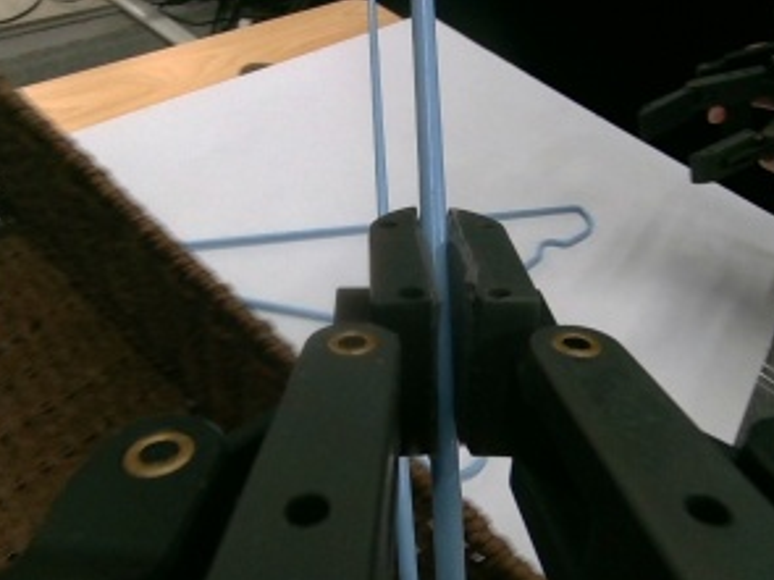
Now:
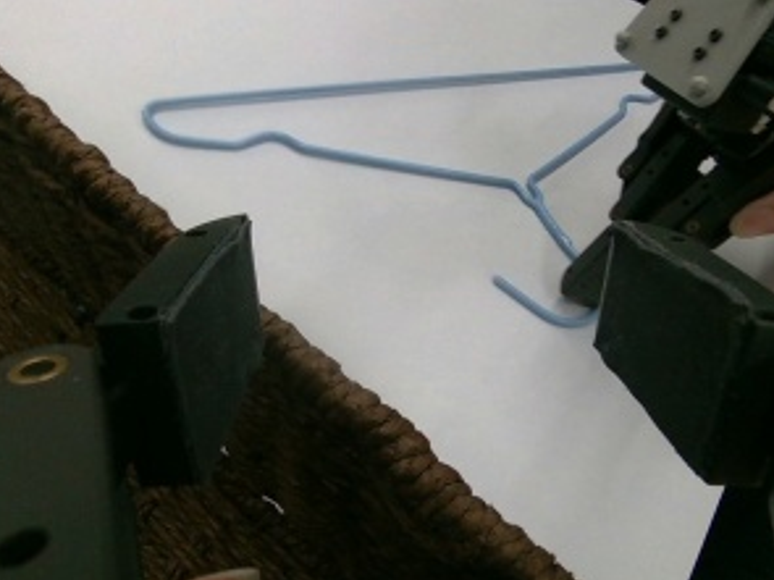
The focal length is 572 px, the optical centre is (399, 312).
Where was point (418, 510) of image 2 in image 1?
[484, 565]
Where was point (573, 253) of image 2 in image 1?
hidden
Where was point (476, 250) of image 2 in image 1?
hidden
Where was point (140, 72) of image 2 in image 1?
[223, 200]
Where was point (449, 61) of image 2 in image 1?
[468, 186]
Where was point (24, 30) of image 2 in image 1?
[132, 165]
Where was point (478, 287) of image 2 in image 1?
hidden
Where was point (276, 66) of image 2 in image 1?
[329, 194]
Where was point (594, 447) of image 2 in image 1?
hidden
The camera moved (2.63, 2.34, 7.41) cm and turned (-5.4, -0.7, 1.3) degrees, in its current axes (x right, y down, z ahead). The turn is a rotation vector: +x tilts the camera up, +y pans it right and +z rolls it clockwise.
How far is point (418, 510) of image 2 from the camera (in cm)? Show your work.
In image 1: (484, 565)
Lens distortion: small
Corrected for the turn = (484, 565) rotated by (5.4, 0.7, -1.3) degrees = (493, 501)
Disparity in x = 493 - 418 = 75 px
Pixels from centre = 493 - 399 = 94 px
Depth = (focal length * move right - pixels from centre * move ahead) / disparity = (572 * 2.63 - 94 * 7.41) / 75 = (1504.36 - 696.54) / 75 = 807.82 / 75 = 10.8 cm
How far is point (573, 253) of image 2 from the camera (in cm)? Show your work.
In image 1: hidden, so can't triangulate
Depth ~ 32.2 cm
